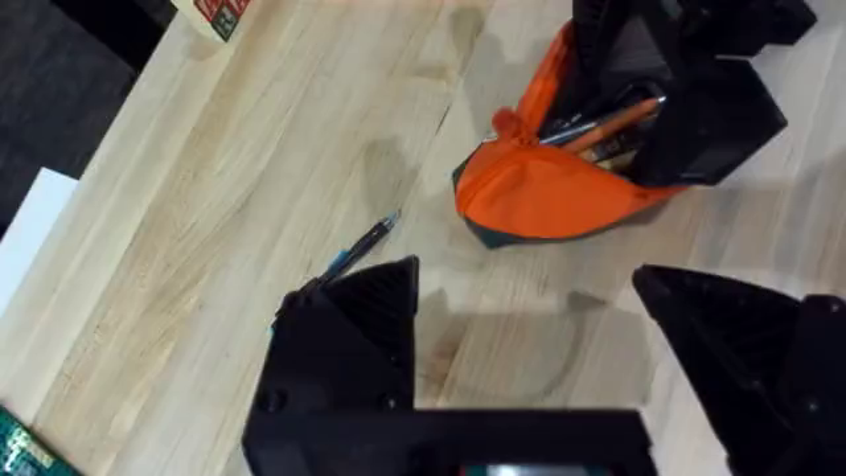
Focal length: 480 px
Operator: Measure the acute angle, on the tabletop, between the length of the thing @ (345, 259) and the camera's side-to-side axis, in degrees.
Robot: 39
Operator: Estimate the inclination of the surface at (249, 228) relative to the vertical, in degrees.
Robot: 90
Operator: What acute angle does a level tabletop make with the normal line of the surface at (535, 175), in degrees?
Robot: 24
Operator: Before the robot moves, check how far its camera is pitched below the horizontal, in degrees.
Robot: 73
